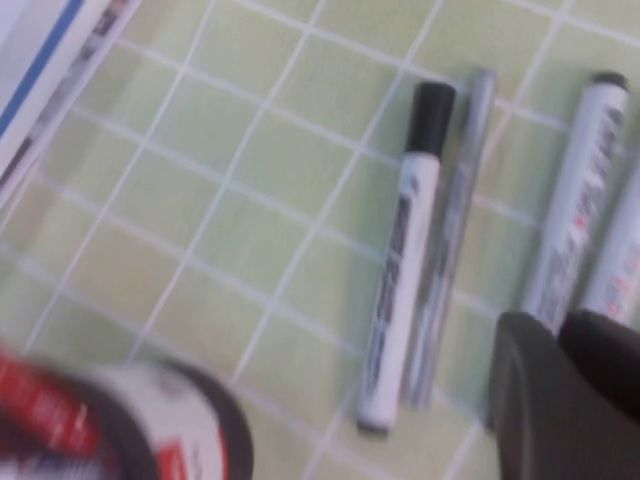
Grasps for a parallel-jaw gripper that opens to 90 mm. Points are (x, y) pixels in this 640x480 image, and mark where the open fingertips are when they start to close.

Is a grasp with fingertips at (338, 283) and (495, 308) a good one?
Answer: Yes

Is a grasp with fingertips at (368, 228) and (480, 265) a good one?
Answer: Yes

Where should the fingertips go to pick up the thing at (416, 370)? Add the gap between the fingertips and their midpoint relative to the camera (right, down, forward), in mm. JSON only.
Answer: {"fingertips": [[362, 250], [481, 269]], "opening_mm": 48, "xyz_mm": [44, 5, 245]}

